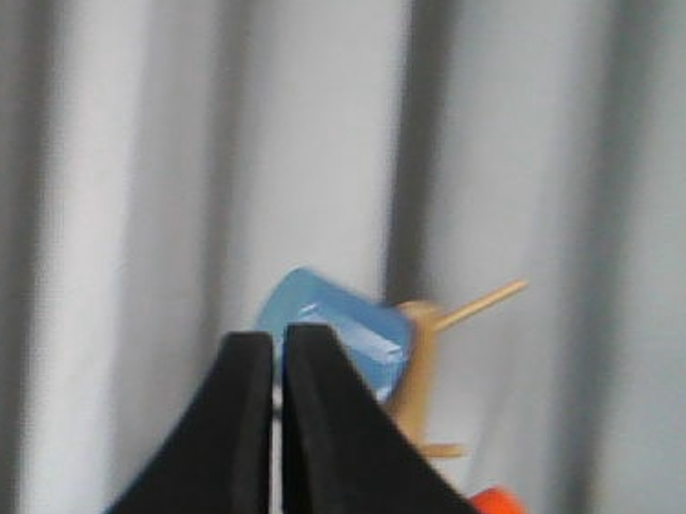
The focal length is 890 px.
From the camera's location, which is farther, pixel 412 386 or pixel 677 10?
pixel 677 10

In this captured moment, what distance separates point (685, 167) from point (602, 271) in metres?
0.10

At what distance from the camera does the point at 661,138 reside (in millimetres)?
689

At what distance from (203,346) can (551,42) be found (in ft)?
1.05

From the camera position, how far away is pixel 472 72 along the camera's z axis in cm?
62.7

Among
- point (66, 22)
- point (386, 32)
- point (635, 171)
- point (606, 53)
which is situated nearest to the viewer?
point (66, 22)

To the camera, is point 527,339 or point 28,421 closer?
point 28,421

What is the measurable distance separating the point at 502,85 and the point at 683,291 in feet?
0.74

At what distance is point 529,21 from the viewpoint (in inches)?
24.10

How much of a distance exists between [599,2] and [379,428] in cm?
59.0

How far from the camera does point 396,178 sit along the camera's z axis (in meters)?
0.63

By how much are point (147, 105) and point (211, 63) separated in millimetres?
66

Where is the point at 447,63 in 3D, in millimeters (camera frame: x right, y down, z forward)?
(74, -138, 631)

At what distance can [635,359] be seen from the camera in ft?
2.41

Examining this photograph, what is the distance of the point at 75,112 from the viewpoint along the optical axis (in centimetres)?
53.7

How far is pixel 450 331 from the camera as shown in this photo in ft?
2.19

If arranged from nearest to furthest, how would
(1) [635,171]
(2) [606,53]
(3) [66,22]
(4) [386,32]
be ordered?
(3) [66,22] < (4) [386,32] < (2) [606,53] < (1) [635,171]

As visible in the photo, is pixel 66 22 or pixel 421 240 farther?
pixel 421 240

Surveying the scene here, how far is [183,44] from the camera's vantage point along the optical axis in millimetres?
558

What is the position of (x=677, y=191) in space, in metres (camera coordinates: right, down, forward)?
(0.253, -0.051, 0.695)

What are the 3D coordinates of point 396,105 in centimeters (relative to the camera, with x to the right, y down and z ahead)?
(3.6, -10.1, 59.2)

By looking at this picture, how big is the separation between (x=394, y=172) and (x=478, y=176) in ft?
0.21

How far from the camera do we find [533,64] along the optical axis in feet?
2.03
